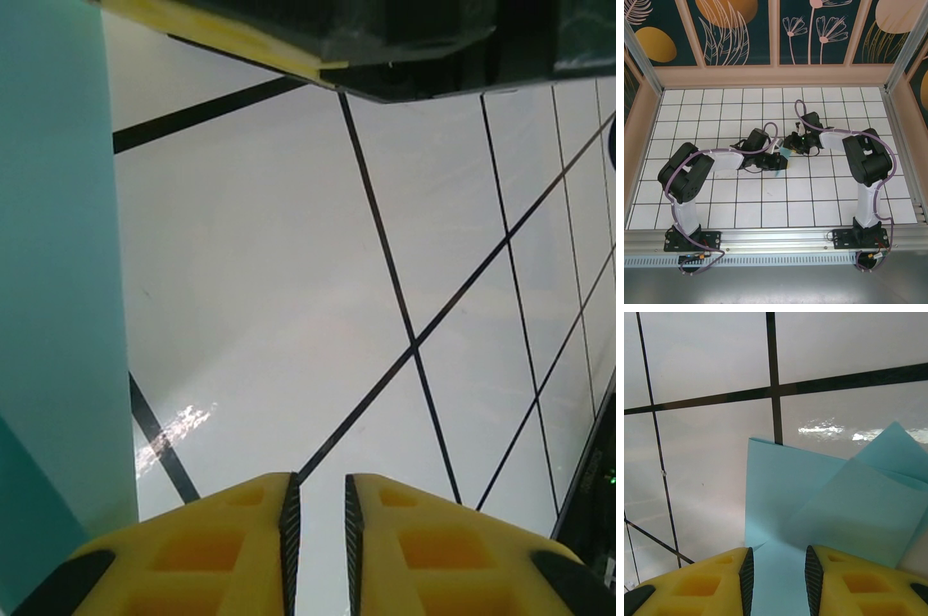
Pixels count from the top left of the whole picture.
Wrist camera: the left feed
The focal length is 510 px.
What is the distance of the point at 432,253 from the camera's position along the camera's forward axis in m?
0.20

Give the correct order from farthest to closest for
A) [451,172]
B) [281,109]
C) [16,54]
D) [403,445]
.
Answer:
[451,172]
[403,445]
[281,109]
[16,54]

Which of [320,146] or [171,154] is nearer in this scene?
[171,154]

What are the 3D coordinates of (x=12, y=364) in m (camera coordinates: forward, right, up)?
(0.091, -0.053, -0.010)

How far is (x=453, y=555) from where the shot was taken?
0.07m

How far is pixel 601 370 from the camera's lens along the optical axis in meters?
0.40

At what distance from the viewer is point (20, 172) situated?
0.09 m

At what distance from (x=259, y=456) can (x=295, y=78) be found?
104 millimetres

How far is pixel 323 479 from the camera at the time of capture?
0.15 meters

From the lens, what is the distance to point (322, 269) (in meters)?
0.15

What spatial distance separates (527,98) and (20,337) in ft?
0.89

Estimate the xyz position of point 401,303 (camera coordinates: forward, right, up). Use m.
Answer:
(0.184, 0.034, 0.002)

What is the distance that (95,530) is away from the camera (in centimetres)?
10.2

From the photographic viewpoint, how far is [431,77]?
87 mm

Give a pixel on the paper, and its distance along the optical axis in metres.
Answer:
(10, 257), 0.091 metres

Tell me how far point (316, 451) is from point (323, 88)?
108 millimetres

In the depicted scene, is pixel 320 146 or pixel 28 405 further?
pixel 320 146

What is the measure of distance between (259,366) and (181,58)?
0.08 m
